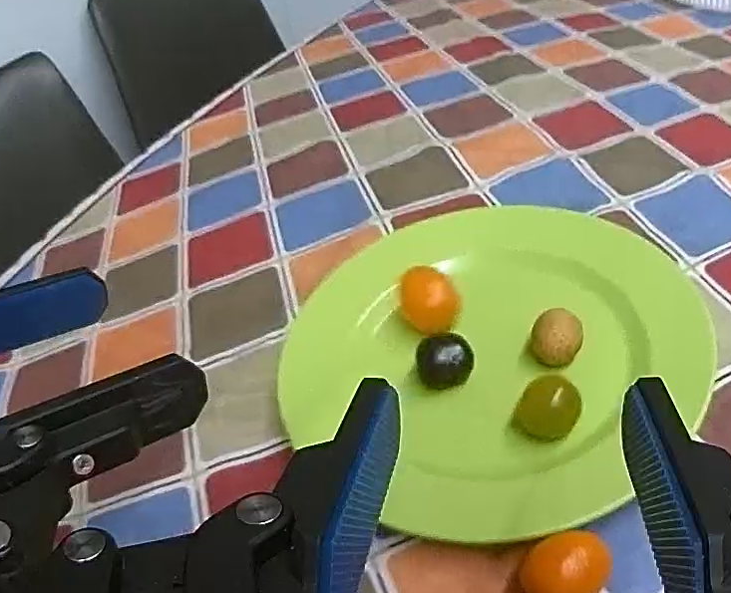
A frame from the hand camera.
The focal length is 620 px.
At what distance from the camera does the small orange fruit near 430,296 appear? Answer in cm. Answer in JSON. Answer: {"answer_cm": 32.3}
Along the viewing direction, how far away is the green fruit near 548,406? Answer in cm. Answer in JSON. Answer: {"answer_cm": 25.7}
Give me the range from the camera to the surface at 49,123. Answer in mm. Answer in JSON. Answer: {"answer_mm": 843}
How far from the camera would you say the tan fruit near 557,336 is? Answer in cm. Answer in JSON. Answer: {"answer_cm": 28.4}
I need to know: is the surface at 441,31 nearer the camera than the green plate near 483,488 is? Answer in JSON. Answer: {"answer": false}
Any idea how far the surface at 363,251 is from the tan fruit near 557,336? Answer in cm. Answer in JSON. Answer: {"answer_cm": 13.8}
